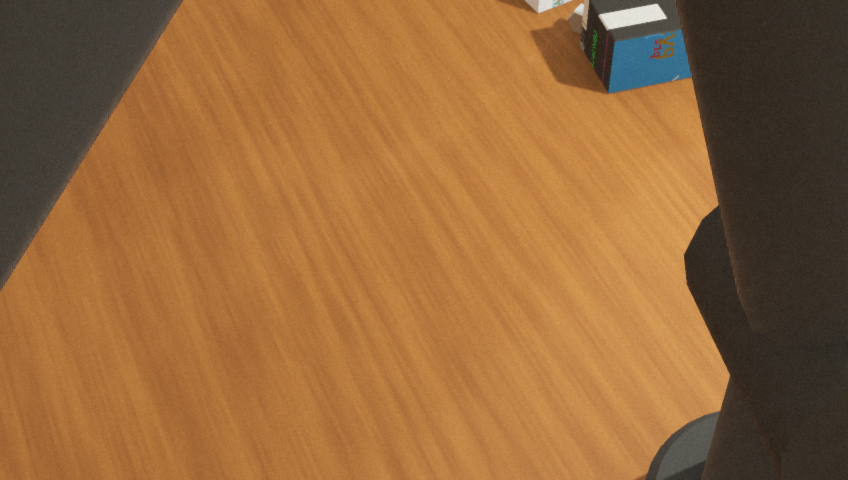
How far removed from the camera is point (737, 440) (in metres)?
0.422

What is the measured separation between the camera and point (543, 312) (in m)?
0.587

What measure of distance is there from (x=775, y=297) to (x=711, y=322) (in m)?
0.062

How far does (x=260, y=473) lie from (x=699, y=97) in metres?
0.295

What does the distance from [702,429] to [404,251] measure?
0.184 meters

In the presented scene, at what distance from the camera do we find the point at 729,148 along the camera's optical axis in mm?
305

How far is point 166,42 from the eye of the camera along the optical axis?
73.3cm

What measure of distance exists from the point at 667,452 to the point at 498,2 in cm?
35.4

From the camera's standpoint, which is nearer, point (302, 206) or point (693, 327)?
point (693, 327)

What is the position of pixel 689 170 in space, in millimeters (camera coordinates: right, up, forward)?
(141, 37, 652)

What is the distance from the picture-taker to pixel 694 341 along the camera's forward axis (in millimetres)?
574

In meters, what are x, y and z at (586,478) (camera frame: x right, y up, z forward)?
(0.070, -0.102, 0.525)

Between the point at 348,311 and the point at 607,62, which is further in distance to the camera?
the point at 607,62

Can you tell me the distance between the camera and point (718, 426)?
1.448ft

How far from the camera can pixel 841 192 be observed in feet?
0.980

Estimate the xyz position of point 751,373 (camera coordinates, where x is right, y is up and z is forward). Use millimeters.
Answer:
(101, -41, 376)

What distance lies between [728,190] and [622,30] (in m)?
0.367

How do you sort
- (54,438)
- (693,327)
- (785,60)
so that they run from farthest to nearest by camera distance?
(693,327) → (54,438) → (785,60)

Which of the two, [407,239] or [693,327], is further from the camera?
[407,239]

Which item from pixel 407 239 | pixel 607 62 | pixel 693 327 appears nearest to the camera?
pixel 693 327

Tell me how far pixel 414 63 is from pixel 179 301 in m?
0.213

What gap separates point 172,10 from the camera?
16.3 cm

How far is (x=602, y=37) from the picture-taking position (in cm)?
68.4
